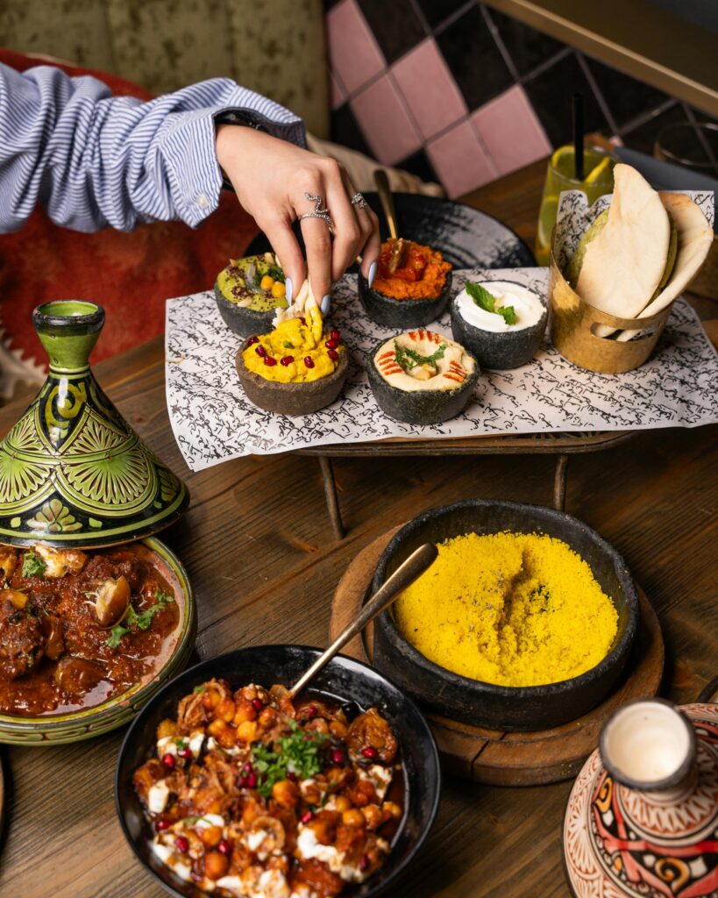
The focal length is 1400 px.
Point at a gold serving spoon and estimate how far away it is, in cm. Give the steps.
Position in the image: (373, 607)
Edge pixels: (289, 694), (435, 546)
Apparent span = √((435 − 289)² + (694 − 546)²) = 208 px
Real span ≈ 15.7 cm
Depth = focal length × real span ÷ apparent span = 1400 × 15.7 ÷ 208 = 105.7 cm
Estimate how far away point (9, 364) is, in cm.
170.4
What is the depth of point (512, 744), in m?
1.06
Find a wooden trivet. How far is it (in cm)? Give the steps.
Position in the image: (501, 745)
Edge pixels: (330, 632), (599, 732)
Apparent span = √((599 − 330)² + (732 − 632)²) = 287 px
Real span ≈ 21.8 cm
Depth = focal length × real span ÷ apparent span = 1400 × 21.8 ÷ 287 = 106.3 cm
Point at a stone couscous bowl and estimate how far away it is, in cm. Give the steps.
Position in the image: (486, 694)
Edge pixels: (380, 614), (634, 636)
Apparent span = √((634 − 380)² + (636 − 614)²) = 255 px
Real span ≈ 19.3 cm
Depth = focal length × real span ÷ apparent span = 1400 × 19.3 ÷ 255 = 106.0 cm
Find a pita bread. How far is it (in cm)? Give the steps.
Position in the image: (628, 248)
Edge pixels: (611, 314), (642, 176)
Apparent span = √((642 − 611)² + (314 − 176)²) = 141 px
Real span ≈ 12.7 cm
Depth = focal length × real span ÷ apparent span = 1400 × 12.7 ÷ 141 = 126.1 cm
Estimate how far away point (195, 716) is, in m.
1.01
